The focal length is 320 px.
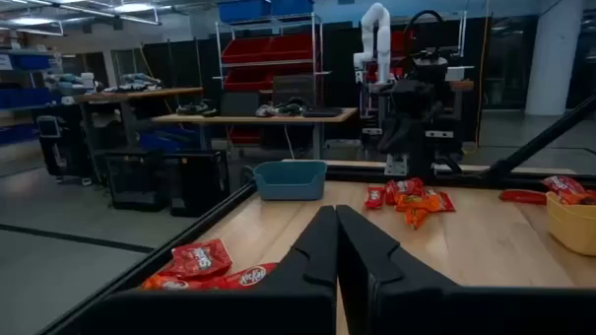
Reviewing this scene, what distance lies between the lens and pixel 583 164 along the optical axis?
3032mm

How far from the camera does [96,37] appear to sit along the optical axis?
4.63 m

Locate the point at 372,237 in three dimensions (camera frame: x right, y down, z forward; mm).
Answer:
(19, 17, 79)

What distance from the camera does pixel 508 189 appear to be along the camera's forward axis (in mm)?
652

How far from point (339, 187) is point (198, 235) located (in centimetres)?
33.7

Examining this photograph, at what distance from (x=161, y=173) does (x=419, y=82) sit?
106.47 inches

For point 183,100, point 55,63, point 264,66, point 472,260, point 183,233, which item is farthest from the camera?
point 55,63

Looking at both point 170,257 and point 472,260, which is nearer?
point 472,260

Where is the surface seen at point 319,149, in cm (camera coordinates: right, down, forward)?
(19.7, -16.6, 290.6)

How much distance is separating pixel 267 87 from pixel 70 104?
218.1 cm

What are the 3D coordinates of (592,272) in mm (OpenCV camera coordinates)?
(369, 132, 392)

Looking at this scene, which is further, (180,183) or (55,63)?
(55,63)

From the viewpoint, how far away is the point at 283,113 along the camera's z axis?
2748 millimetres

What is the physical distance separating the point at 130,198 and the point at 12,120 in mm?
2578

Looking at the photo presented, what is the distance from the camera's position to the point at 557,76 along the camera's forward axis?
14.007ft

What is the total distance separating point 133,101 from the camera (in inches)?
143.10

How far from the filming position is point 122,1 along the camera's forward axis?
4.47m

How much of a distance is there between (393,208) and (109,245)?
7.583 ft

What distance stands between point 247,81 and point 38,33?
3.34 m

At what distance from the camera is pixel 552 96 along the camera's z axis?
4.32 metres

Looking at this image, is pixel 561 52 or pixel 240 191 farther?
pixel 561 52

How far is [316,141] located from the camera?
2853 millimetres

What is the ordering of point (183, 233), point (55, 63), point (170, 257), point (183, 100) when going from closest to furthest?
point (170, 257) < point (183, 233) < point (183, 100) < point (55, 63)
